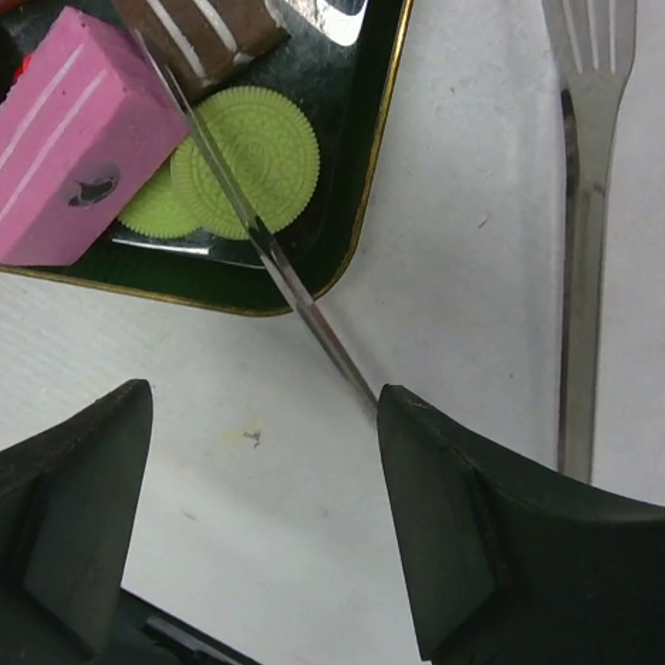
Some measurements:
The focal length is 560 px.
[request] If a plan requires the pink cake slice at (88, 122) to be right of the gripper in the camera view, is that requirement met?
[reply] no
[request] Suppose the pink cake slice at (88, 122) gets nudged to the left in the picture; would it end up more centred?
[reply] no
